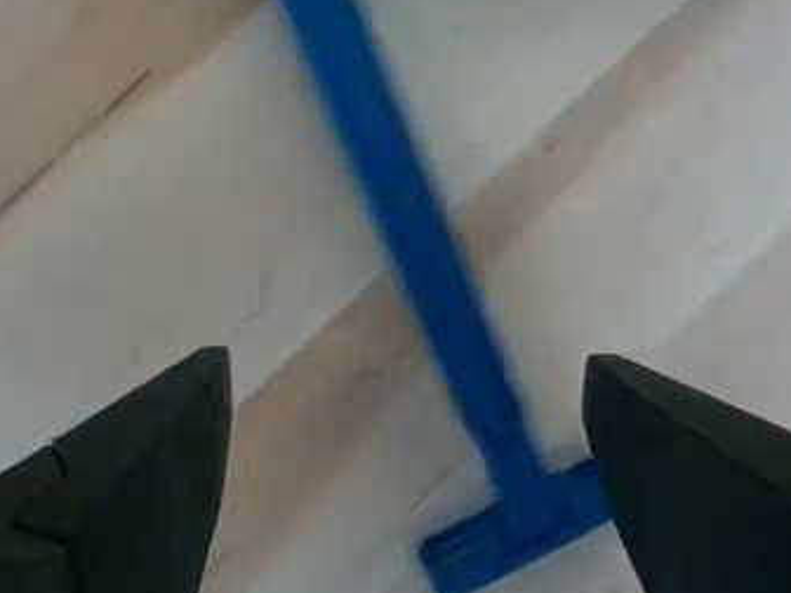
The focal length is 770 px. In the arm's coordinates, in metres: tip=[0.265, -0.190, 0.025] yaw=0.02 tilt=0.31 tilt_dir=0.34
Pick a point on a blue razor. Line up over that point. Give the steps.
Blue razor: at (410, 281)
Spot straight below the gripper: (366, 335)
Error right in the picture ≈ 0.005 m
Error up in the picture ≈ 0.011 m
Picture right, in the arm's axes = (cos(yaw), sin(yaw)) = (cos(0.02), sin(0.02)) = (1.000, 0.020)
Picture up, in the arm's axes = (-sin(yaw), cos(yaw)) = (-0.020, 1.000)
Move = error right × picture right + error up × picture up = 0.005 × (1.000, 0.020) + 0.011 × (-0.020, 1.000) = (0.005, 0.011) m
New position = tip + move = (0.265, -0.190) + (0.005, 0.011) = (0.270, -0.179) m
Length of the move = √(0.005² + 0.011²) = 0.012 m
Lined up before the move (within 0.02 m)? 0.012 < 0.02, so yes
